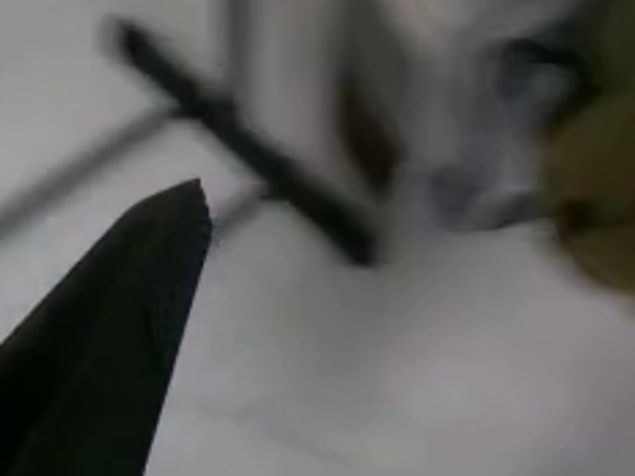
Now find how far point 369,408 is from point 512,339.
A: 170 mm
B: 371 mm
A: 170 mm
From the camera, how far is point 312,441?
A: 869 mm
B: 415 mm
A: 869 mm
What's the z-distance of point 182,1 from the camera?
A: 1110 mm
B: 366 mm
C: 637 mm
A: 1110 mm
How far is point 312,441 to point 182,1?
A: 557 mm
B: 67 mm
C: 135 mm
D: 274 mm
A: 557 mm
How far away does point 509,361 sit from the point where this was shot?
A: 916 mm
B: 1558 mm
A: 916 mm
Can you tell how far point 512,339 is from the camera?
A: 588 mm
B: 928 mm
B: 928 mm
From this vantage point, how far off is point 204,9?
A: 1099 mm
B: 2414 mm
A: 1099 mm
